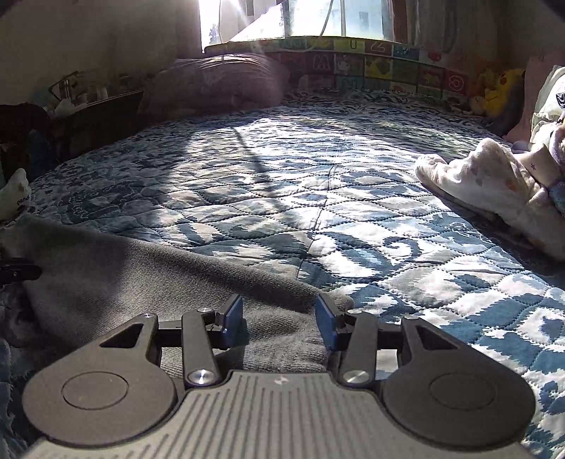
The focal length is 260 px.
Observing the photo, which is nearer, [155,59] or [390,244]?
[390,244]

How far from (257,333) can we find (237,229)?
0.499 ft

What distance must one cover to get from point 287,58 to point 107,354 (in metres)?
1.728

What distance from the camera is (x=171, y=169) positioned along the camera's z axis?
0.433 m

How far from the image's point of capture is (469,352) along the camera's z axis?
5.7 centimetres

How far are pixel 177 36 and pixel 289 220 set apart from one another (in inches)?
77.89

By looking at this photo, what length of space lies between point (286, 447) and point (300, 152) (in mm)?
484

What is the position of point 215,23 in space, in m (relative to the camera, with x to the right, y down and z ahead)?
(-0.436, -1.484, 1.328)

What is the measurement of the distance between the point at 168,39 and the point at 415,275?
2.145 meters

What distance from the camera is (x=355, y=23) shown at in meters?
1.152

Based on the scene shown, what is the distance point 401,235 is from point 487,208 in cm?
13.9

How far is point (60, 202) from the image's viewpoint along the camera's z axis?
14.88 inches

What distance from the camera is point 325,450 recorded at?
35 millimetres

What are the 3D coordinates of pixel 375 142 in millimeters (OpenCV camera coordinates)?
(225, -223, 557)

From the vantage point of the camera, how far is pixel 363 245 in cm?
23.9

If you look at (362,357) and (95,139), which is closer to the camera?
(362,357)

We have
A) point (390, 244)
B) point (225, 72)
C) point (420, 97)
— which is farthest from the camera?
point (420, 97)

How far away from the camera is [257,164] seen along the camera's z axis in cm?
42.3

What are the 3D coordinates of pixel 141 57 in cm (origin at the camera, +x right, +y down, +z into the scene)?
(-109.3, -144.1, 150.9)

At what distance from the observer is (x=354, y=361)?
0.064 metres

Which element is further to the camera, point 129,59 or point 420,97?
point 129,59

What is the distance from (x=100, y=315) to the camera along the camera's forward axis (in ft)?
0.470

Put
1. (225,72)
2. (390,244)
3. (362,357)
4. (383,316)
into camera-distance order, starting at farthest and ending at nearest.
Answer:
(225,72) → (390,244) → (383,316) → (362,357)
